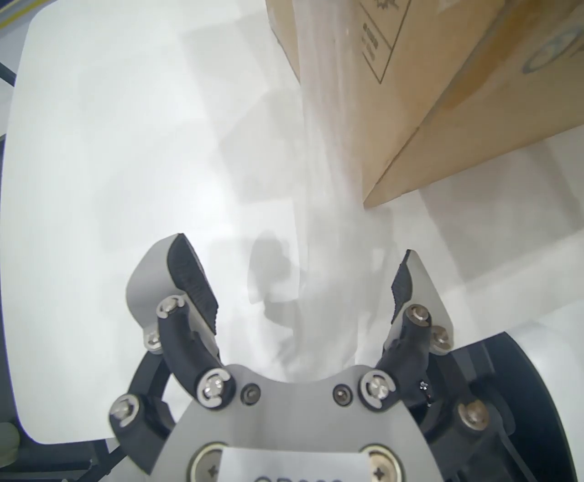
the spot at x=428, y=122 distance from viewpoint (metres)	0.08
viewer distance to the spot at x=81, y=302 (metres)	0.19
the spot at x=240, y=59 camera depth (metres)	0.23
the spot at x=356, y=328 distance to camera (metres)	0.18
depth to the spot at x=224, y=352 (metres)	0.18
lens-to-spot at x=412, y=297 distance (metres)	0.09
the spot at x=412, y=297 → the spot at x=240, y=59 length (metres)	0.28
